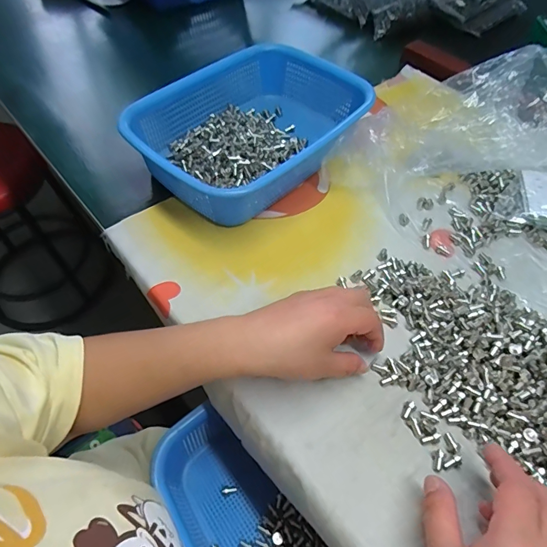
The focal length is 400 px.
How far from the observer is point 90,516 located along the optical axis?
0.237m

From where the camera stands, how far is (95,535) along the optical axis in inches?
9.01

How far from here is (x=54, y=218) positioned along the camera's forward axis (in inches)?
54.81

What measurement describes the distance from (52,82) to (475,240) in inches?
41.23

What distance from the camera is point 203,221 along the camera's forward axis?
1.533 ft

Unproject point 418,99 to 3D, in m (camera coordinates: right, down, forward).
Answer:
(0.188, -0.225, 0.520)

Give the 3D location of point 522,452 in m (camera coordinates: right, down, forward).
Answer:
(0.200, 0.144, 0.323)

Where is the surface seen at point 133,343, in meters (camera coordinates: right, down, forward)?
(-0.114, 0.057, 0.327)

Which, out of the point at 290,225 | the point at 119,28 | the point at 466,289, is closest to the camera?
the point at 466,289

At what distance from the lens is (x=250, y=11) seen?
831mm

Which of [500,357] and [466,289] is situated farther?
[466,289]

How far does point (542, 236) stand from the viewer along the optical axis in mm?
459

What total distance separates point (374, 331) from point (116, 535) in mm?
232

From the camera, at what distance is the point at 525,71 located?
0.488 m

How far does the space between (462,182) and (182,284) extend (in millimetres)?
370

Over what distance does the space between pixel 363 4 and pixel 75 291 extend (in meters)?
1.187

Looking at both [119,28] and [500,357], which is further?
[119,28]

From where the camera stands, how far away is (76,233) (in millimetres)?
1516

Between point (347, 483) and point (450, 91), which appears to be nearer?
point (347, 483)

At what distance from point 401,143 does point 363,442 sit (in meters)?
0.341

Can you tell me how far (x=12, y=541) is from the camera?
19.8cm

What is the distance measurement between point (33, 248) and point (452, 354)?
1.445m

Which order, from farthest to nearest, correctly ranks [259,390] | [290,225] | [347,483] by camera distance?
[290,225]
[259,390]
[347,483]
